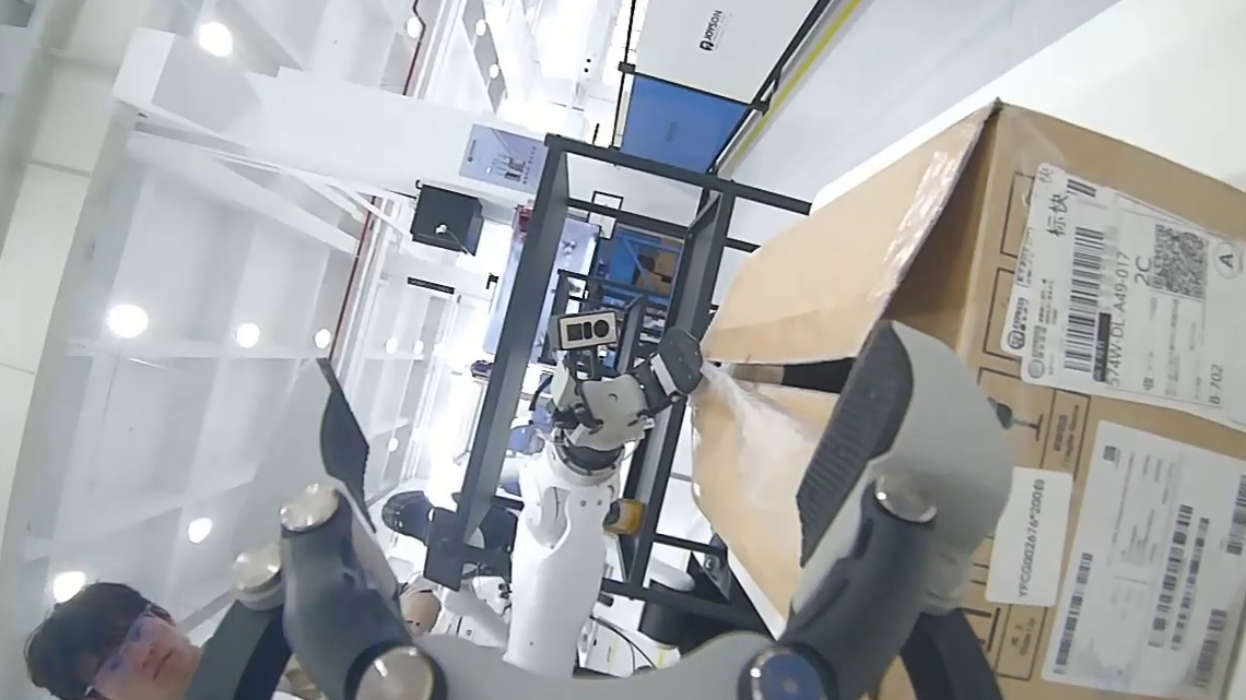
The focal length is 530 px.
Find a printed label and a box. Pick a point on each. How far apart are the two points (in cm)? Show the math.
Printed label: at (1029, 545), depth ~ 18.4 cm
Box: at (1111, 293), depth ~ 19.4 cm
Gap across the image ~ 10.2 cm
Depth gap = 19.4 - 18.4 = 1.0 cm
Total distance = sqrt(gap across the image**2 + depth gap**2) = sqrt(10.2**2 + 1.0**2) = 10.2 cm
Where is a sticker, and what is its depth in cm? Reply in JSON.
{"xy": [1170, 517], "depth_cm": 18.7}
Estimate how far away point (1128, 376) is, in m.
0.192
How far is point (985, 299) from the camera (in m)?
0.192
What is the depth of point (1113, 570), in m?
0.185
